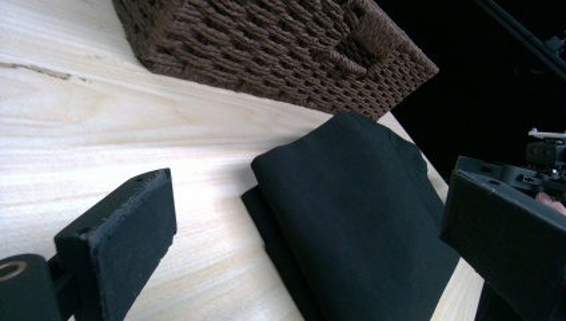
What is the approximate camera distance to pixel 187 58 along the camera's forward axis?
0.204 meters

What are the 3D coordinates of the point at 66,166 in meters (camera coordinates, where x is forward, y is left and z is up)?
(0.128, 0.097, -0.003)

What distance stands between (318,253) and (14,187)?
0.137 m

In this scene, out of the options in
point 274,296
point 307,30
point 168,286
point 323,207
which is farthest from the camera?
point 307,30

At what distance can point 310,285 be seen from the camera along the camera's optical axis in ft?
0.510

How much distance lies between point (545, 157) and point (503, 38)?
1009 mm

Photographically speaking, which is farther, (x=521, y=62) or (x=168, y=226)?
(x=521, y=62)

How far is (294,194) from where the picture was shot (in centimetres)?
17.0

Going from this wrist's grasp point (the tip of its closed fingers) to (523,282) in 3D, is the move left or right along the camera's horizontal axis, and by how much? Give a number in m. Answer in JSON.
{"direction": "right", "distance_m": 0.046}

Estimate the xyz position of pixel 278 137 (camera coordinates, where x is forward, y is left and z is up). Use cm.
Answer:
(26.2, 0.4, 2.1)

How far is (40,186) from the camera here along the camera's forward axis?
0.384 ft

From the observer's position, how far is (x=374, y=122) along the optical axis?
0.271 m

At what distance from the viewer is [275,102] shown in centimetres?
30.0

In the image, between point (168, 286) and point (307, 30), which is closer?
point (168, 286)

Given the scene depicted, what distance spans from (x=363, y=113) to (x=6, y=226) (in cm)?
39.9

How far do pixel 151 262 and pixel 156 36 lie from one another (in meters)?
0.156

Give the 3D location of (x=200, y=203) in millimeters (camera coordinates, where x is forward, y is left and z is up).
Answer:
(162, 46, -24)

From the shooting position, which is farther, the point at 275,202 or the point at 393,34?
the point at 393,34

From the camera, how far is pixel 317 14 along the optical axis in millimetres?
222

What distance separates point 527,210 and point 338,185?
0.132 metres

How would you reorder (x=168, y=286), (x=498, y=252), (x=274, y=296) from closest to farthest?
1. (x=498, y=252)
2. (x=168, y=286)
3. (x=274, y=296)

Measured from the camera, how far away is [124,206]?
0.213ft

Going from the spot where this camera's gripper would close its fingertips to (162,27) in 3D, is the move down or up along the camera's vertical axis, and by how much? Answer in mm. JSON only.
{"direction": "up", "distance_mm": 90}

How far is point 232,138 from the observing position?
0.714ft

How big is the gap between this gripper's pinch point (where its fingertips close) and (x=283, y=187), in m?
0.058

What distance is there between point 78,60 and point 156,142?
0.219 feet

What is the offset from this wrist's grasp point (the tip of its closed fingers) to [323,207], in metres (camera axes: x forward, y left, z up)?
(0.063, -0.015, -0.021)
